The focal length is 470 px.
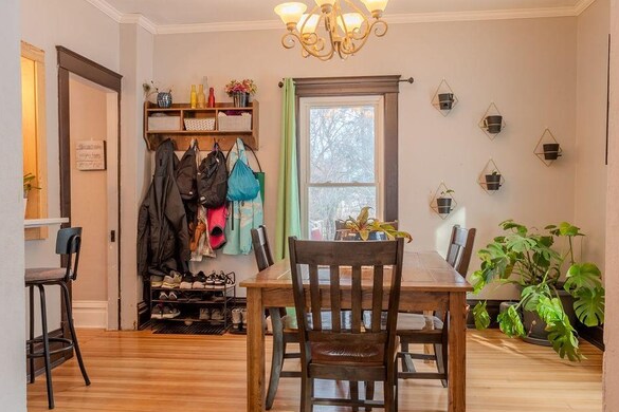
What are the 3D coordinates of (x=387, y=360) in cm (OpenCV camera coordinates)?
(33, 65, 198)

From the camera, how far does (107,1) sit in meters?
3.86

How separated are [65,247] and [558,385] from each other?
306 centimetres

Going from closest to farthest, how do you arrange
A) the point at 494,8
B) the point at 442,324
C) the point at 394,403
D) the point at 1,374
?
the point at 1,374, the point at 394,403, the point at 442,324, the point at 494,8

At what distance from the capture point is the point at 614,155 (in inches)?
44.7

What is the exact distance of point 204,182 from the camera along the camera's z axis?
13.6ft

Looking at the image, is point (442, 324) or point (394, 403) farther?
point (442, 324)

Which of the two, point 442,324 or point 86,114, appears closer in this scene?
point 442,324

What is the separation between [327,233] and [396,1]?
6.83 ft

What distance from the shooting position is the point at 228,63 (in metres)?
4.38

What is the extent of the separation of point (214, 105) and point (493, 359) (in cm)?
306

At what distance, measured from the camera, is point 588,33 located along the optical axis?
12.7 feet

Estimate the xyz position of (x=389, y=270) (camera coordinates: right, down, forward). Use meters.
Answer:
(0.41, 0.33, 2.40)

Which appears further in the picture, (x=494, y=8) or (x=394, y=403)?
(x=494, y=8)

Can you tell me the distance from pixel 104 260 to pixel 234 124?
172 centimetres

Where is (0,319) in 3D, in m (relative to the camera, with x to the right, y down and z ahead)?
(-0.73, 0.27, 1.11)

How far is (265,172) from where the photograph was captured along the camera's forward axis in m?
4.36

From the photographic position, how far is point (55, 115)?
3.33 meters

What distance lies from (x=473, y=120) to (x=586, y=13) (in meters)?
1.21

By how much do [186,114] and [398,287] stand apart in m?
3.04

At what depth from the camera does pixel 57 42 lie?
338 cm

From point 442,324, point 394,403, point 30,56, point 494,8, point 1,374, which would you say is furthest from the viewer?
point 494,8

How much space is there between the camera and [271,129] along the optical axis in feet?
14.3
